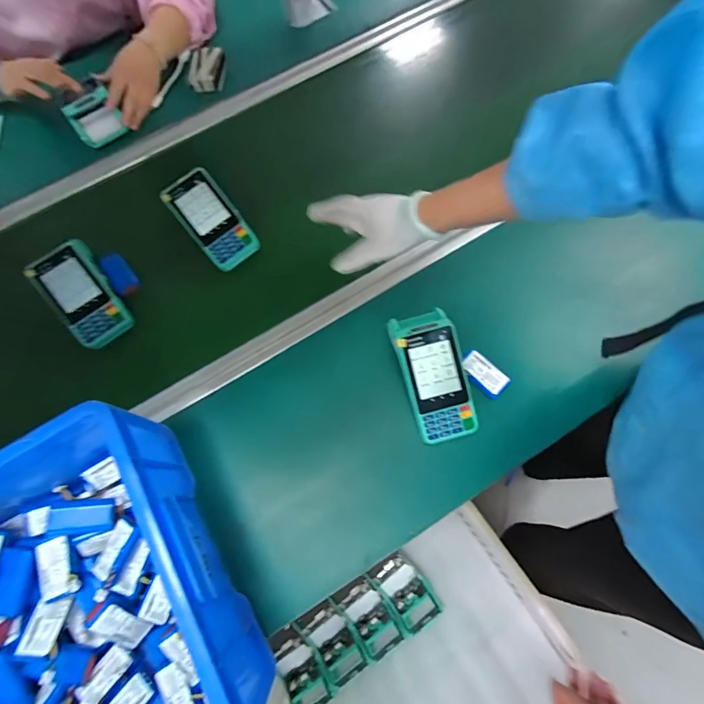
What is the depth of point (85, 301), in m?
0.554
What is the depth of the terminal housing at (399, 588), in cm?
71.2
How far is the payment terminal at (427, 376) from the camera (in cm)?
51.4
